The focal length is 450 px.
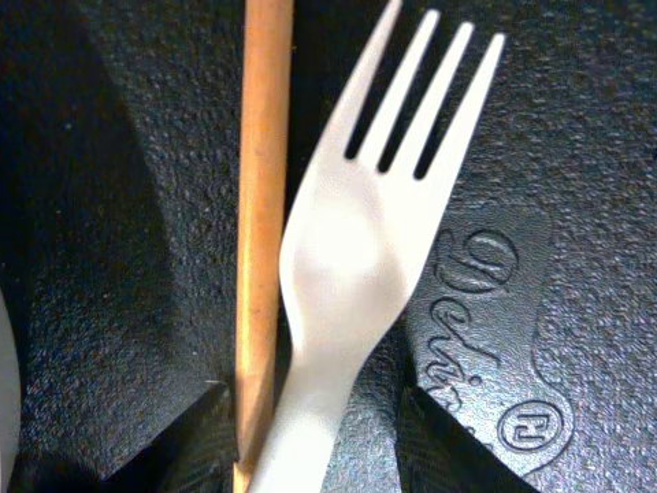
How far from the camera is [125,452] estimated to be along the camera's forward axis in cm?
9.8

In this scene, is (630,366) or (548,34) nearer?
(548,34)

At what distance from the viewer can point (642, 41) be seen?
7.2cm

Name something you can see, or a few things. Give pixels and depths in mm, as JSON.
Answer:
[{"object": "thin wooden stick", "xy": [264, 206], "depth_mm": 78}]

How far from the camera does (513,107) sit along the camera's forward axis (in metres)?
0.075

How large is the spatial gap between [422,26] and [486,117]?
1.8 centimetres

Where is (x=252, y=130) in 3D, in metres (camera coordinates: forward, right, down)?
(0.074, -0.013, -0.019)

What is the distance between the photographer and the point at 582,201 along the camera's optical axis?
81 millimetres

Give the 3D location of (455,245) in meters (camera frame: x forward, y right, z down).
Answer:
(0.083, 0.023, 0.000)

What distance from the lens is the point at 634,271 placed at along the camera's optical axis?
86 millimetres

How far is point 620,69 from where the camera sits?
74 mm

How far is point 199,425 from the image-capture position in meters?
0.072

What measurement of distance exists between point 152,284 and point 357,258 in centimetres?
4.0

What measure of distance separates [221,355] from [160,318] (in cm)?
1.4

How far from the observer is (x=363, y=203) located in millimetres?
81

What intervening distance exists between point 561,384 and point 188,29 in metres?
0.098

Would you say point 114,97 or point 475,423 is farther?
point 475,423
